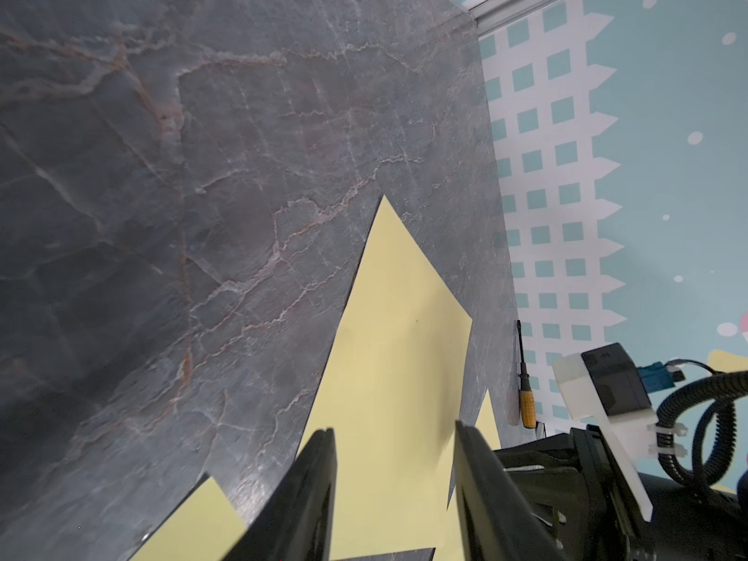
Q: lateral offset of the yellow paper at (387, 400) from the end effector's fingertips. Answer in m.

left 0.002m

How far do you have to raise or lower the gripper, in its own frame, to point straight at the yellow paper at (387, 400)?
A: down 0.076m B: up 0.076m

A

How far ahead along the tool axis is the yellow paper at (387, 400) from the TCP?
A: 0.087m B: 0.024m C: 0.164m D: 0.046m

A

